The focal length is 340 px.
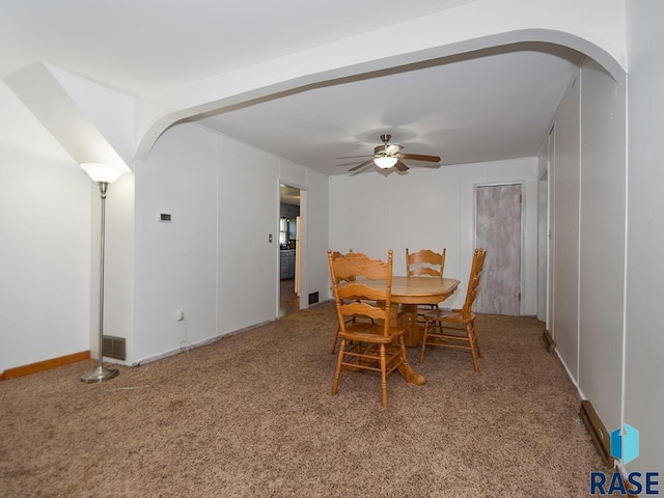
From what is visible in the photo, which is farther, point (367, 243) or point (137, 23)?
point (367, 243)

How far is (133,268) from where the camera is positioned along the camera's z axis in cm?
306

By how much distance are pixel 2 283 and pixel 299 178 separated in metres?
3.77

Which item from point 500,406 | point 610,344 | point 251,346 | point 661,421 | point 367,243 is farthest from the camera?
point 367,243

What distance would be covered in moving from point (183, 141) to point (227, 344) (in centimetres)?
219

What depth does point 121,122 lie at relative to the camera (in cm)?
295

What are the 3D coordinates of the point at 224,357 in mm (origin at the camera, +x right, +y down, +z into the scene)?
(-1037, 1047, 3301)

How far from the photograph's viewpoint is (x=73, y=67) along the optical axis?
2514 millimetres

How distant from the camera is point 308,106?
321cm

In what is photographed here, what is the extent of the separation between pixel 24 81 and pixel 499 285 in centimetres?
597

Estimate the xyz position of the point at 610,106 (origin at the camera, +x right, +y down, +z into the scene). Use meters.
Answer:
(1.46, -0.75, 1.79)

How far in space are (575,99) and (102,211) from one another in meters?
3.82

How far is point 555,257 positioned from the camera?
10.9 ft

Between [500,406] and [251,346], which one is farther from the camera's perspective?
[251,346]

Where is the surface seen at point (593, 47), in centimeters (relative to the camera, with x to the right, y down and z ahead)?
(122, -94, 160)

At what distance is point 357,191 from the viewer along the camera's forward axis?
622 centimetres

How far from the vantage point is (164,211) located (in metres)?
3.32

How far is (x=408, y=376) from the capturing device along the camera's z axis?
266 cm

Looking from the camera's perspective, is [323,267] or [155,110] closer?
[155,110]

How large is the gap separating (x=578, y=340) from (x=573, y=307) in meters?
0.27

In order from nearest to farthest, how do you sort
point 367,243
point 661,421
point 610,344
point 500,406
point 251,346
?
1. point 661,421
2. point 610,344
3. point 500,406
4. point 251,346
5. point 367,243

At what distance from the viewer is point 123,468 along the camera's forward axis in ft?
5.48

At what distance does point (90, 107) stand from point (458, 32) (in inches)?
108
